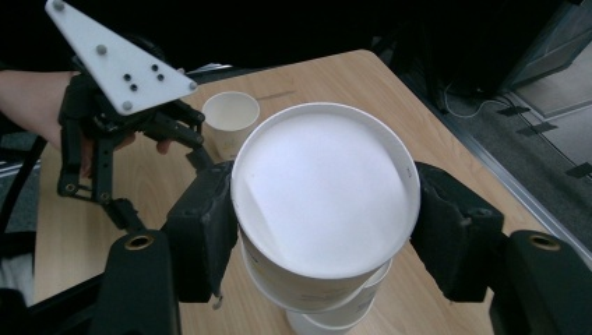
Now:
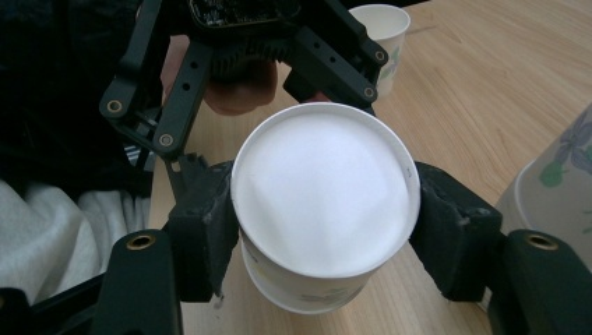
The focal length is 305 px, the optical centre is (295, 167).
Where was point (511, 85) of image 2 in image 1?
hidden
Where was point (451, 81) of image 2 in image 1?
hidden
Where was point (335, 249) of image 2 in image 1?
moved
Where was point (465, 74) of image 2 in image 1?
hidden
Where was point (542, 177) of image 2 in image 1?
hidden
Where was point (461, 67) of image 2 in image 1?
hidden
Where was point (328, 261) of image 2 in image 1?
moved
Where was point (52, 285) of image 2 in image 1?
out of view
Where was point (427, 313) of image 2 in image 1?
out of view
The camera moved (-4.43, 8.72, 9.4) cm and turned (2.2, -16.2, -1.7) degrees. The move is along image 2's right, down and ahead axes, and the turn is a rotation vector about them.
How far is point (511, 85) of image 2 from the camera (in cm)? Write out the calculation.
In image 1: hidden, so can't triangulate
Depth ≈ 32.9 cm
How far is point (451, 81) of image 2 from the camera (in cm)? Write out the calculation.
In image 1: hidden, so can't triangulate
Depth ≈ 34.7 cm
